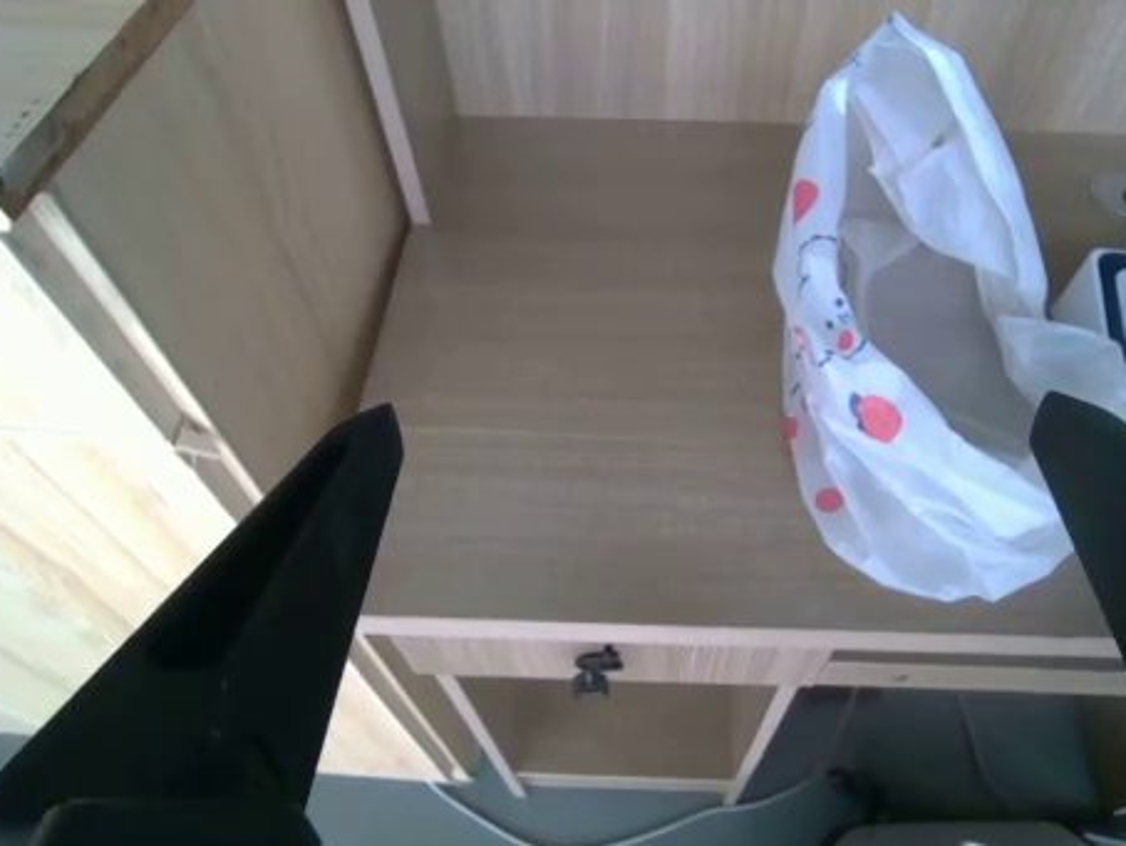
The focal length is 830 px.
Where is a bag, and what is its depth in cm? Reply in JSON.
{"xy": [911, 274], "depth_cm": 61.0}
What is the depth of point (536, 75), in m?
0.690
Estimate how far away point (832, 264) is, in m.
0.429
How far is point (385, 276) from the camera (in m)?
0.618
